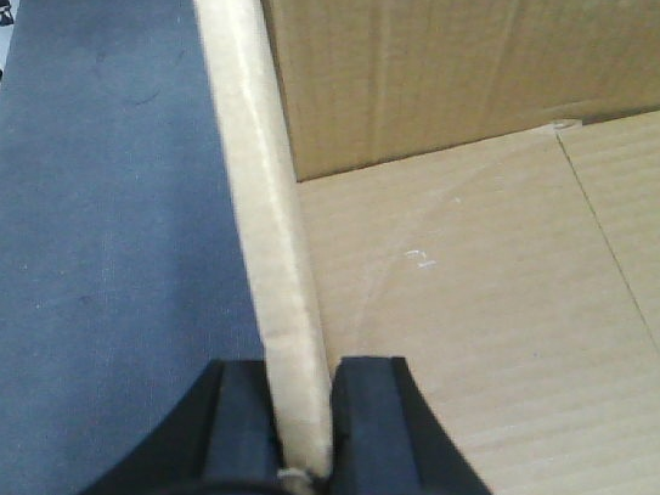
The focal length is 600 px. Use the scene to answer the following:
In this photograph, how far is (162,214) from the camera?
1.929 ft

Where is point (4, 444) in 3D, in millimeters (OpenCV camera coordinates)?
(-258, 156, 472)

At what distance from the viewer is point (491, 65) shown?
0.930 feet

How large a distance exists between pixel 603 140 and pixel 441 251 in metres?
0.113

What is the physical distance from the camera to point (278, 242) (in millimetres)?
93

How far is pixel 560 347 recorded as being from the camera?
29.4cm

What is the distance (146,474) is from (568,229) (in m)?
0.288

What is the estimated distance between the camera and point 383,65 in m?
0.265

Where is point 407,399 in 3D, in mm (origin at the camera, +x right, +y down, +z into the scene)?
(12, 23, 93)

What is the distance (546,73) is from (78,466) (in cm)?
42.3

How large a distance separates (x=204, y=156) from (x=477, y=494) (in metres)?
0.588

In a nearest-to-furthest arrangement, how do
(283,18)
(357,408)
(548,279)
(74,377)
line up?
(357,408), (283,18), (548,279), (74,377)

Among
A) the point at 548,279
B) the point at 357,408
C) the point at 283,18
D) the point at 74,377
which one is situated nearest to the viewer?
the point at 357,408

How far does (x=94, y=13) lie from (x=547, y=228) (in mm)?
700

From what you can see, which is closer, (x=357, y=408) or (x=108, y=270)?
(x=357, y=408)

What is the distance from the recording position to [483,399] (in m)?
0.283

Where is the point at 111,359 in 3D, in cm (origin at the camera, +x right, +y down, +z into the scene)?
(-18.6, 9.5, 50.6)

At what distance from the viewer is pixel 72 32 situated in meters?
0.762

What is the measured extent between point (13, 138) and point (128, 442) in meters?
0.395

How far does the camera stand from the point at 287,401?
0.289 ft

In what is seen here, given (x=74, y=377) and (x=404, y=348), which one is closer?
(x=404, y=348)

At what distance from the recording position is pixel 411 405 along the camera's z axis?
9.2 centimetres
